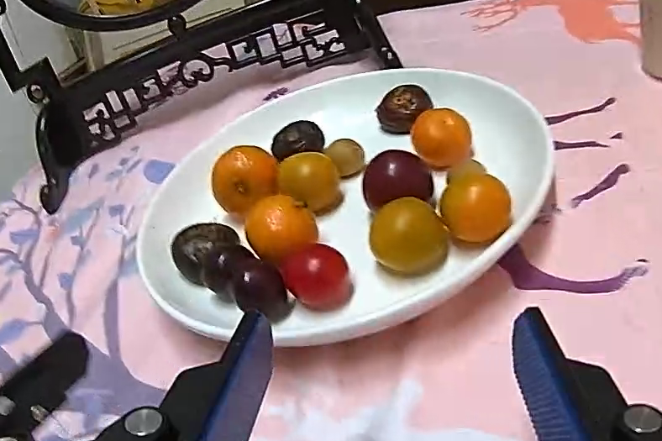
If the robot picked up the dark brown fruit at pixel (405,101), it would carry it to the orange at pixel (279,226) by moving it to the left in the frame.
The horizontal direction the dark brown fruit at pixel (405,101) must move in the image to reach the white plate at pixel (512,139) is right.
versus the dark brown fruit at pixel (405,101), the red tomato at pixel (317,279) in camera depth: closer
